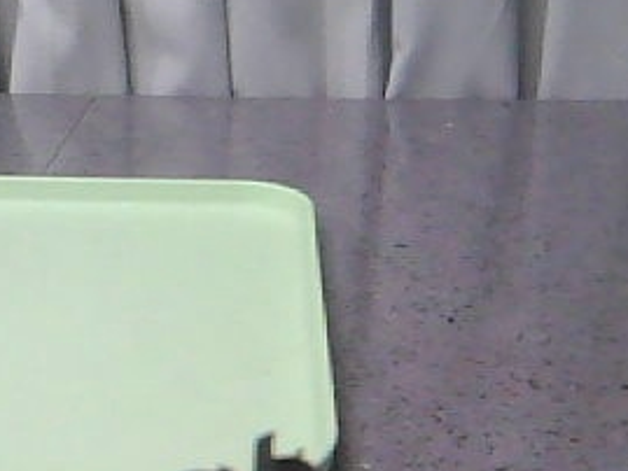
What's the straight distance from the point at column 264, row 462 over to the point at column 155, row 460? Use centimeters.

My estimate is 4.1 centimeters.

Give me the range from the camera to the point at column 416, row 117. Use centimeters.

It's roughly 71.1 centimeters from the lens.

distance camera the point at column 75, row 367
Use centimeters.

Maybe 37.2 centimeters.

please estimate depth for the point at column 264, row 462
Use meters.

The point at column 264, row 462 sits about 0.296 meters away.

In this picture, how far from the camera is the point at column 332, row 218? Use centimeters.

About 52.8 centimeters.

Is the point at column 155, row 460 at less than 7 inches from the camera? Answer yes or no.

no

